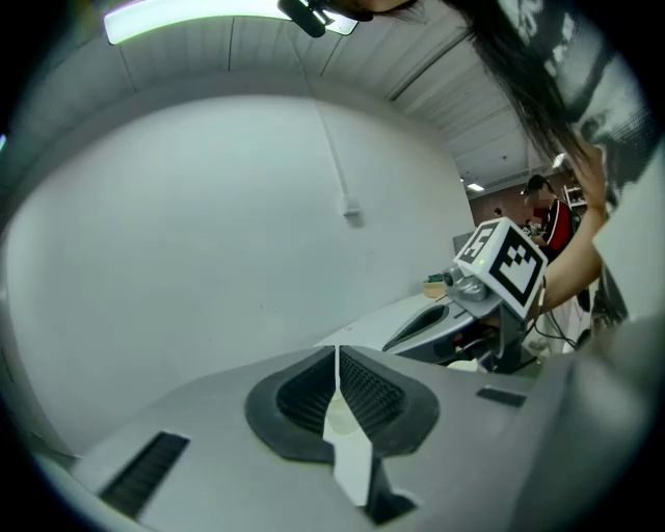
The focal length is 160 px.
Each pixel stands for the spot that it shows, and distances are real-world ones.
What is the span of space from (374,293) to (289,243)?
516mm

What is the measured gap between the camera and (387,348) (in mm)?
149

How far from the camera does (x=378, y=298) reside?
84.8 cm

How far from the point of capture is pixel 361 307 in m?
0.797

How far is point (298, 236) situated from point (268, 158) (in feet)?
1.405

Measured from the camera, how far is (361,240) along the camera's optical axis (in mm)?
827

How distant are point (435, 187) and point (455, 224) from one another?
436 millimetres

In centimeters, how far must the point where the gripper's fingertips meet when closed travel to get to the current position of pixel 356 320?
70.8

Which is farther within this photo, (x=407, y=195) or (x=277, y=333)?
(x=407, y=195)

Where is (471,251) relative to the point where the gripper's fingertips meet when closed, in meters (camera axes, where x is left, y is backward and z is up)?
(-0.138, -0.026, 0.067)

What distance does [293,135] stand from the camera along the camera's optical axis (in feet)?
2.319

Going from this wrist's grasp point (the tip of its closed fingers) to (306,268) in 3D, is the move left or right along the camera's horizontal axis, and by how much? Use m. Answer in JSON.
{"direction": "left", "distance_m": 0.134}

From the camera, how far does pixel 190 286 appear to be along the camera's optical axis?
49.5cm

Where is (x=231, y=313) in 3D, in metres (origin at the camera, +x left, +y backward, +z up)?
(0.416, -0.554, -0.195)

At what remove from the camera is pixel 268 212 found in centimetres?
64.3

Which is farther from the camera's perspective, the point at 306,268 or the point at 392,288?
the point at 392,288

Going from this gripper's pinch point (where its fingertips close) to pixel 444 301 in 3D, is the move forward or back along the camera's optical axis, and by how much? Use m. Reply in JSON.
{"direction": "forward", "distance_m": 0.054}

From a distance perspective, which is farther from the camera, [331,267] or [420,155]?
[420,155]

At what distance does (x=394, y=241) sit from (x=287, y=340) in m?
0.804

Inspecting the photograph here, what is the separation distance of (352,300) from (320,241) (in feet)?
1.102

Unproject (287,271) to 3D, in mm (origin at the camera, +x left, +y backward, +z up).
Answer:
(202, -661, -29)

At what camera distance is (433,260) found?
1.100m

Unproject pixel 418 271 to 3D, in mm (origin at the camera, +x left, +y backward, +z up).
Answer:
(-580, -1006, -46)

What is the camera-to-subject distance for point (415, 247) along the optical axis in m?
1.008

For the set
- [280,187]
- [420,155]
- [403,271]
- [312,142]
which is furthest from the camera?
[420,155]

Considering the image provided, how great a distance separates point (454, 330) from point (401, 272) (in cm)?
88.4

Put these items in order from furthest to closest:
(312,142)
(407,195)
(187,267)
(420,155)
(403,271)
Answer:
1. (420,155)
2. (407,195)
3. (403,271)
4. (312,142)
5. (187,267)
